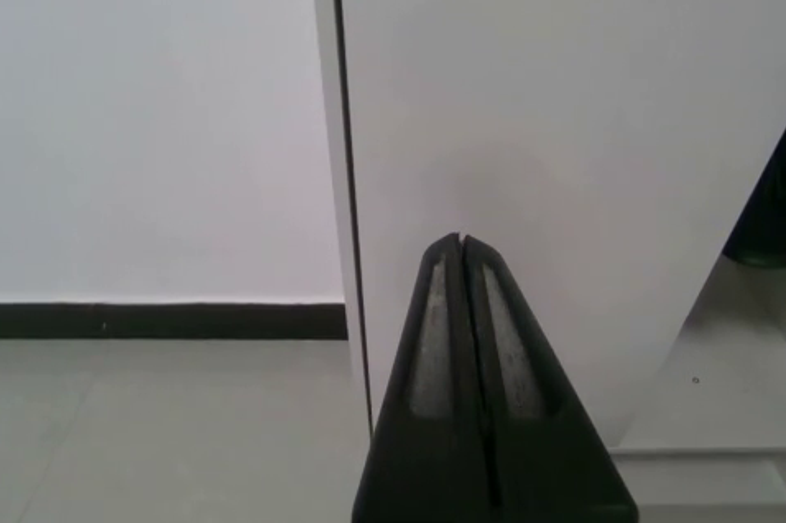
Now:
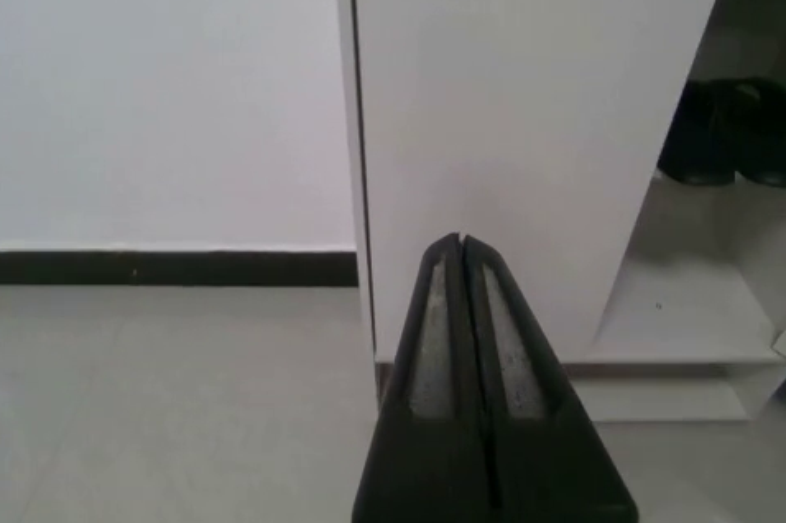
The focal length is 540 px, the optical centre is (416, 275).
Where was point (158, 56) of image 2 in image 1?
[119, 96]
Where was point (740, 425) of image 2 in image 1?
[785, 511]
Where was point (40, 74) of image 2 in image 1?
out of view
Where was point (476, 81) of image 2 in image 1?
[494, 164]
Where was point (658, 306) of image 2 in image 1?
[695, 382]
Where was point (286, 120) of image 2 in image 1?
[269, 166]
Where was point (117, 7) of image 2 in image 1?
[68, 41]
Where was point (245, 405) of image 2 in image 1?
[223, 487]
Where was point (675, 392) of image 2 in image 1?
[710, 473]
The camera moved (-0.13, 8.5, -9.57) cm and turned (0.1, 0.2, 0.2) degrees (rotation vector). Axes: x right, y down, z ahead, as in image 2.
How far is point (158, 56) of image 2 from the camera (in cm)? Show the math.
Match in image 1: (119, 96)
Lens distortion: small
Without the rotation = (119, 96) rotated by (-0.1, -0.2, -0.2) degrees = (116, 98)
Parallax in x = 116 - 158 = -42 px
Pixels from centre = 116 - 416 = -300 px
Depth = (focal length * move right - pixels from centre * move ahead) / parallax = (540 * (-0.13) - (-300) * (-9.57)) / (-42) = (-70.2 - 2871) / (-42) = -2941.2 / (-42) = 70.0 cm
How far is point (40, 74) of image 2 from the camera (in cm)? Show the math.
Match in image 1: out of view, so can't triangulate
Depth ≈ 70.1 cm
